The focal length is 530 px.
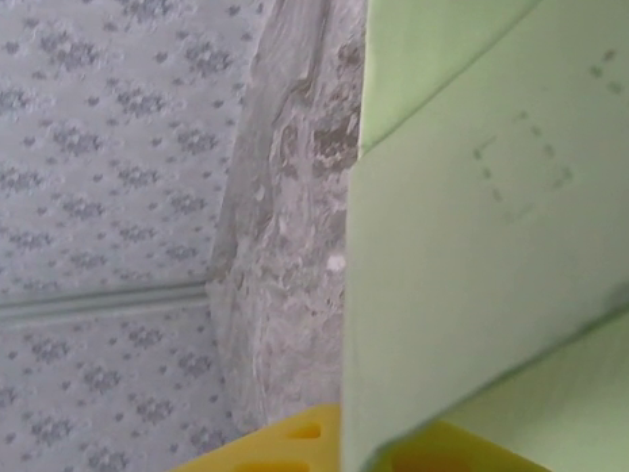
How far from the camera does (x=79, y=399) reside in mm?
744

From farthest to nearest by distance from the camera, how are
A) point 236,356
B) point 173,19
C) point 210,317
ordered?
point 210,317 → point 236,356 → point 173,19

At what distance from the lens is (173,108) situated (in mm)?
588

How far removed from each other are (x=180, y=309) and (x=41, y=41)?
0.481 m

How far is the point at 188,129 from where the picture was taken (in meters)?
0.617

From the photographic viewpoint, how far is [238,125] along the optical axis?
57.9 cm

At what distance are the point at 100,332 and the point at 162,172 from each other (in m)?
0.299

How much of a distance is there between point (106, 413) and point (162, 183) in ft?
1.083

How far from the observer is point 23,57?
0.498 metres

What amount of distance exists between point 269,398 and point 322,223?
0.804 ft

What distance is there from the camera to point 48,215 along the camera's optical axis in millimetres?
673

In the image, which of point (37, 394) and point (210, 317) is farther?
point (210, 317)

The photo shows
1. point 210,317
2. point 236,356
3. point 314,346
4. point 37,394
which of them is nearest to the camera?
point 314,346

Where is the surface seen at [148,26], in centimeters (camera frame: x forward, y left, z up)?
(50.3, 15.7, 19.9)

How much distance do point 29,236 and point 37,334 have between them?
17.3 cm

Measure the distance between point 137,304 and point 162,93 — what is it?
393mm

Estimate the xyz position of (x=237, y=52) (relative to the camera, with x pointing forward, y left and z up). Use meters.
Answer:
(0.551, 0.080, 0.192)

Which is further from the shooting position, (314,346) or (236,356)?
(236,356)

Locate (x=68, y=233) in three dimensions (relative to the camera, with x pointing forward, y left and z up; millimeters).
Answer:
(708, 322, 4)

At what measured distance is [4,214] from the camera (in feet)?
2.137

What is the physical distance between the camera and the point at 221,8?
507mm

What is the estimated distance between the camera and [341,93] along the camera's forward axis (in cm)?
34.0

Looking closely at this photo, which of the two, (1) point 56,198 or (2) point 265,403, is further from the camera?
(1) point 56,198
